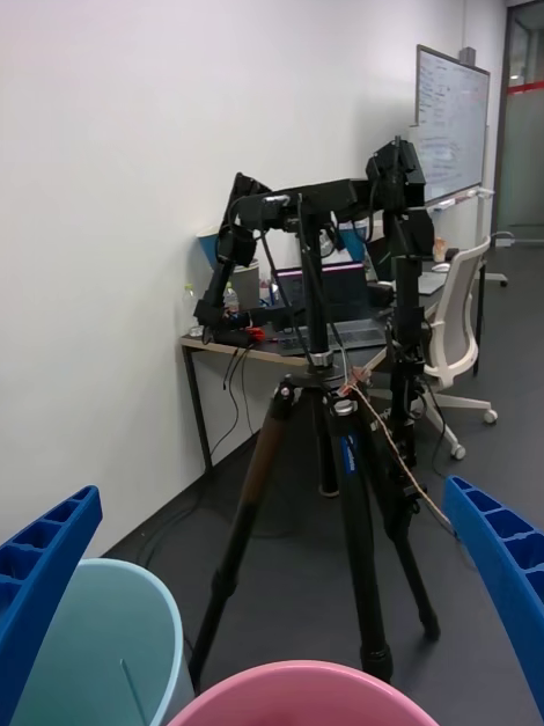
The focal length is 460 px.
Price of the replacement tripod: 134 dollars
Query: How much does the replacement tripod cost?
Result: 134 dollars
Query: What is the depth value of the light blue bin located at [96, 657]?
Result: 0.35 metres
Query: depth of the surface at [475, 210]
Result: 4.26 metres
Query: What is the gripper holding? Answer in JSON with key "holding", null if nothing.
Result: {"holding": null}
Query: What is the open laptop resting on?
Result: The open laptop is on the desk against the wall.
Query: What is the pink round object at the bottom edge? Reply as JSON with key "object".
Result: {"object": "bin or bucket"}
